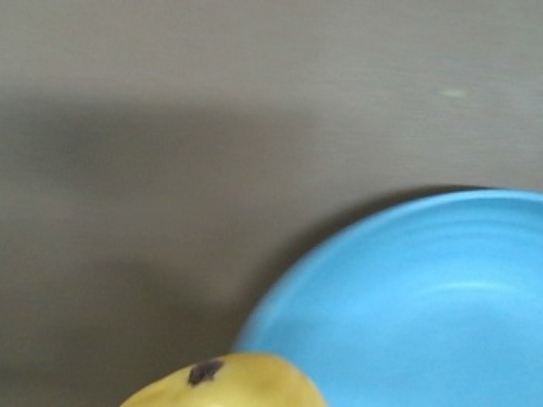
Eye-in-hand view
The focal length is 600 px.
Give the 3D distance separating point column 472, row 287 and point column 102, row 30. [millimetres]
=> About 173mm.
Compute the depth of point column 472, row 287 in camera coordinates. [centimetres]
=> About 23.0cm.
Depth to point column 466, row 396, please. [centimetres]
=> About 23.5cm.
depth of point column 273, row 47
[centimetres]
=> About 22.8cm.
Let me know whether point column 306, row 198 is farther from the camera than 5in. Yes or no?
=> Yes.
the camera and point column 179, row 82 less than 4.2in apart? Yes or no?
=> No.
